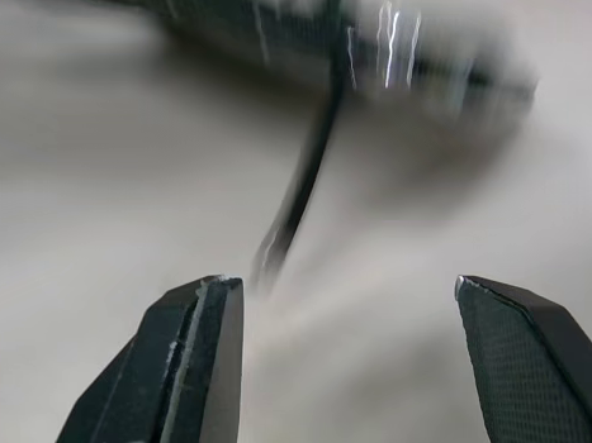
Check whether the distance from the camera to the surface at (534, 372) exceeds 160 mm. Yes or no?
No.
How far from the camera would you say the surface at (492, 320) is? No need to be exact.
Roughly 9 cm.
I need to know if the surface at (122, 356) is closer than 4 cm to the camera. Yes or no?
No.
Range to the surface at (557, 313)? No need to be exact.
Roughly 8 cm.
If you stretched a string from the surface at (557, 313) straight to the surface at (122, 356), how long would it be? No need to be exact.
Roughly 6 cm.
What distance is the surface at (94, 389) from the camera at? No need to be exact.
Roughly 6 cm.
